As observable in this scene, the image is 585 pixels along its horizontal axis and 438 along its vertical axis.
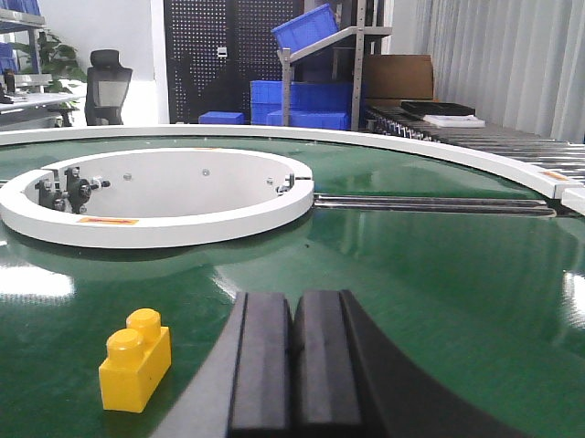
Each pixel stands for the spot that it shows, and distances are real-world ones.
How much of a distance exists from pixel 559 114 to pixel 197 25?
338.4 cm

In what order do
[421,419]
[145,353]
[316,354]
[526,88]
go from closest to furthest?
[421,419] < [316,354] < [145,353] < [526,88]

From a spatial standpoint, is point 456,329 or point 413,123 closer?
point 456,329

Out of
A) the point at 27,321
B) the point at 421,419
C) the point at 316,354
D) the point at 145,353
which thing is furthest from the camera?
the point at 27,321

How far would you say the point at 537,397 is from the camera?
370 millimetres

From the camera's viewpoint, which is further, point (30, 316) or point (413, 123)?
point (413, 123)

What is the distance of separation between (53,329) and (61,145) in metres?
1.146

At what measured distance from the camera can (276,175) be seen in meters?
1.090

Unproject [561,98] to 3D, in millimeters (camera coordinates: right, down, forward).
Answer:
(1293, -510, 2183)

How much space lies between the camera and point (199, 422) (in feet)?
0.245

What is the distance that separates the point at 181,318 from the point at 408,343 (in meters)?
0.228

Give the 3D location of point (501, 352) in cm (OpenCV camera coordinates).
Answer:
(19.6, 13.9, 42.6)

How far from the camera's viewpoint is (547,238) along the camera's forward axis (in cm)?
72.0

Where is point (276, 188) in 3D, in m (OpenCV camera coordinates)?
(-0.035, -0.038, 1.086)

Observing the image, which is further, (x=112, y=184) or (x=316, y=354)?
(x=112, y=184)

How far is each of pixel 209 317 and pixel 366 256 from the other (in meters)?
0.254

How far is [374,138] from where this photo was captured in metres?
1.528

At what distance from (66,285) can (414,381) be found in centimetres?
53.9

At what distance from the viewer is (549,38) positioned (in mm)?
2260

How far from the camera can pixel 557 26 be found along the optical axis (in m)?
2.193

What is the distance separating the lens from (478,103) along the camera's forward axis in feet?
9.941

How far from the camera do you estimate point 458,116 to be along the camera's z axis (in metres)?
2.629

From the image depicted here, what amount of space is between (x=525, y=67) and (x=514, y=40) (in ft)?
0.731
